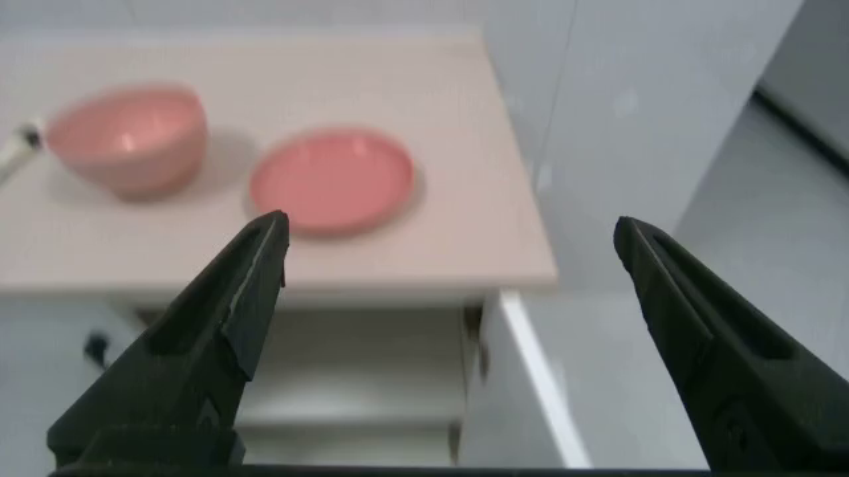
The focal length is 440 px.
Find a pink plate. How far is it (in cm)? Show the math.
Pixel: (334, 176)
Endpoints: (251, 181), (413, 181)
Span in the image = 413 - 251 = 162 px
Physical span ~ 17.6 cm
Distance from the camera = focal length * physical span / span in the image = 440 * 17.6 / 162 = 47.8 cm
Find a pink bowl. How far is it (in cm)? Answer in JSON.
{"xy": [125, 138], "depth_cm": 49.5}
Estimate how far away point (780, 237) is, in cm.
149.7
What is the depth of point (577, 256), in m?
1.28
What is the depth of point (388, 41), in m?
0.79
